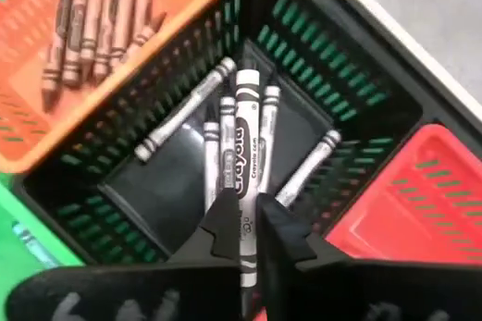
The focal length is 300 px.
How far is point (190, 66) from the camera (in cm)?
16.1
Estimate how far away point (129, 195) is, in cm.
17.7
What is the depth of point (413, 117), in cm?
14.0
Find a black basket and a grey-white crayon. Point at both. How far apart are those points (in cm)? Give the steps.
Black basket: at (119, 205), depth ≈ 17.3 cm
Grey-white crayon: at (225, 69), depth ≈ 18.3 cm
Difference across the image ≈ 10.2 cm
Depth difference = 18.3 − 17.3 = 1.0 cm
Total distance = √(difference across the image² + depth difference²) = √(10.2² + 1.0²) = 10.2 cm
